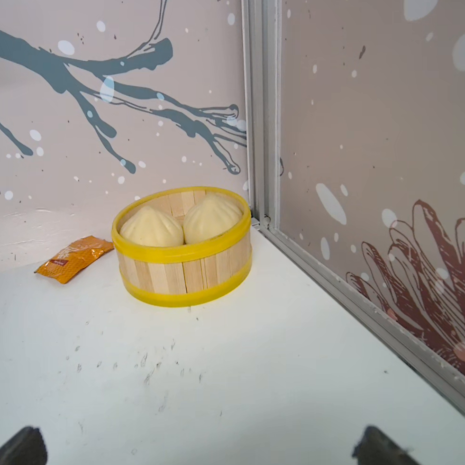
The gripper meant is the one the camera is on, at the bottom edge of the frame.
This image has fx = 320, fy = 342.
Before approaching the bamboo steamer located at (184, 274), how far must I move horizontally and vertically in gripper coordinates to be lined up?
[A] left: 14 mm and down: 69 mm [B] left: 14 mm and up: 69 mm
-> [A]
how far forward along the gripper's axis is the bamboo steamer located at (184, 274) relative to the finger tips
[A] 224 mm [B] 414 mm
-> [A]
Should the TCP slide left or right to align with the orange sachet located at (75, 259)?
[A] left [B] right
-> [A]
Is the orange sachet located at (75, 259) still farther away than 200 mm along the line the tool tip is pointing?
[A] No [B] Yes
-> [B]
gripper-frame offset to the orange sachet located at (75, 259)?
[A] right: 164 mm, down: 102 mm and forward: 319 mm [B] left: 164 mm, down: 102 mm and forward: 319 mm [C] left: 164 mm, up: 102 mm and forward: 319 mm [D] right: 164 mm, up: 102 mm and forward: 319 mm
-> [B]
